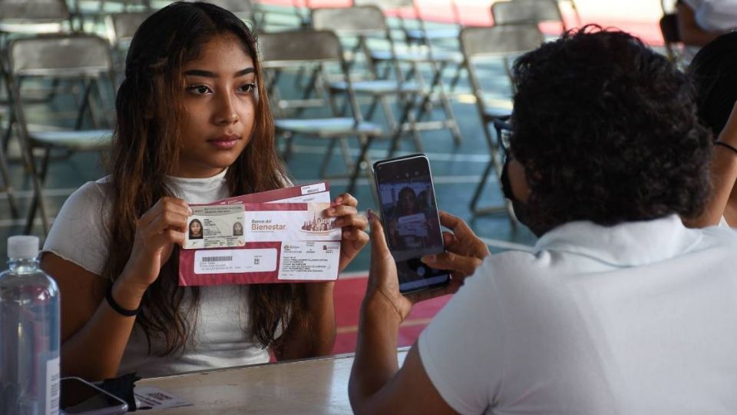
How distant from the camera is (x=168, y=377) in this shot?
5.87 feet

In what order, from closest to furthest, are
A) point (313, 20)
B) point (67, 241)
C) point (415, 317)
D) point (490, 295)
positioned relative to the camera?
point (490, 295), point (67, 241), point (415, 317), point (313, 20)

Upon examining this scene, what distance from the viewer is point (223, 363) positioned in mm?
1989

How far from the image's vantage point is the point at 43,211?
4.99 metres

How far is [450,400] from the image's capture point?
4.00 ft

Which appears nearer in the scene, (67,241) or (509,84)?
(67,241)

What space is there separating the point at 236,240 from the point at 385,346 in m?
0.37

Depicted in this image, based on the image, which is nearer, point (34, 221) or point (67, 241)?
point (67, 241)

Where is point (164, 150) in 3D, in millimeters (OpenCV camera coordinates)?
(-377, -106, 1947)

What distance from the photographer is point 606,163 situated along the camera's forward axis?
3.97 ft

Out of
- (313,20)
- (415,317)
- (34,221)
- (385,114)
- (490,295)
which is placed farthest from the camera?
(385,114)

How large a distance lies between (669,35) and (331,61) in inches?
106

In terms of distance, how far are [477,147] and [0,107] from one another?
3868 mm

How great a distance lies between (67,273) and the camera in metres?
1.89

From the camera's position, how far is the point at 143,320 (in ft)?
6.35

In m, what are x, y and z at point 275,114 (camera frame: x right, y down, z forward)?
(-0.61, -0.61, 6.95)

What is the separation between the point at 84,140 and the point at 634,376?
166 inches

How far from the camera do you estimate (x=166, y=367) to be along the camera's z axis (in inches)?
77.8

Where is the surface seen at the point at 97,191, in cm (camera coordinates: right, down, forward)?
(-50, -3, 196)

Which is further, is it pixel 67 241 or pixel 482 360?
pixel 67 241

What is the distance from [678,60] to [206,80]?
2.87ft

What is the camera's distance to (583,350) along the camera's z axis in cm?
117

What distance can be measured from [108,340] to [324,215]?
0.43 meters
